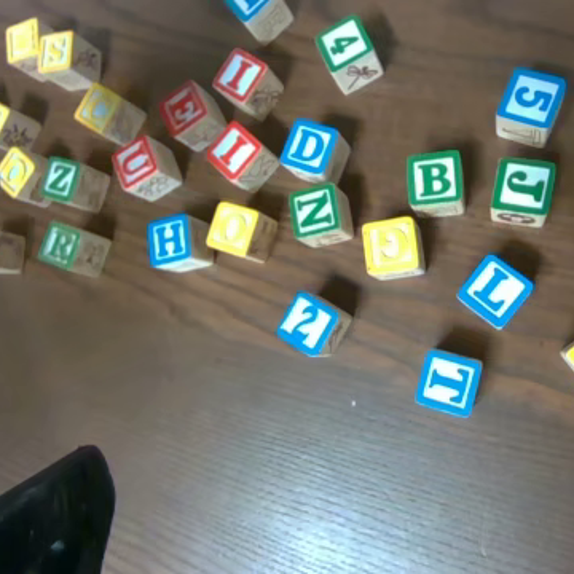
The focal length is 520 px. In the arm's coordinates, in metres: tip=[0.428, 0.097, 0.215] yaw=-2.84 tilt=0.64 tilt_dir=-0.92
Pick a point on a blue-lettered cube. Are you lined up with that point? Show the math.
Blue-lettered cube: pixel (496, 289)
Where the gripper would land if it went straight down: (445, 408)
Offset right in the picture ≈ 0.029 m
Offset up in the picture ≈ 0.063 m
Picture right, in the arm's axes = (cos(yaw), sin(yaw)) = (cos(-2.84), sin(-2.84)) = (-0.955, -0.297)
Picture up, in the arm's axes = (-sin(yaw), cos(yaw)) = (0.297, -0.955)
Move = offset right × picture right + offset up × picture up = 0.029 × (-0.955, -0.297) + 0.063 × (0.297, -0.955) = (-0.009, -0.069) m
Target = tip + move = (0.428, 0.097) + (-0.009, -0.069) = (0.419, 0.028) m
Distance to move = √((-0.009)² + (-0.069)²) = 0.070 m
Lined up (within 0.02 m)? 0.070 ≥ 0.02, so no
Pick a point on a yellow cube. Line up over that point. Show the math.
Yellow cube: pixel (394, 249)
Where the gripper would land if it went straight down: (445, 408)
Offset right in the picture ≈ -0.026 m
Offset up in the picture ≈ 0.089 m
Picture right, in the arm's axes = (cos(yaw), sin(yaw)) = (cos(-2.84), sin(-2.84)) = (-0.955, -0.297)
Picture up, in the arm's axes = (-sin(yaw), cos(yaw)) = (0.297, -0.955)
Move = offset right × picture right + offset up × picture up = -0.026 × (-0.955, -0.297) + 0.089 × (0.297, -0.955) = (0.051, -0.077) m
Target = tip + move = (0.428, 0.097) + (0.051, -0.077) = (0.479, 0.020) m
Distance to move = √(0.051² + (-0.077)²) = 0.092 m
Lined up before the move (within 0.02 m)? 0.092 ≥ 0.02, so no
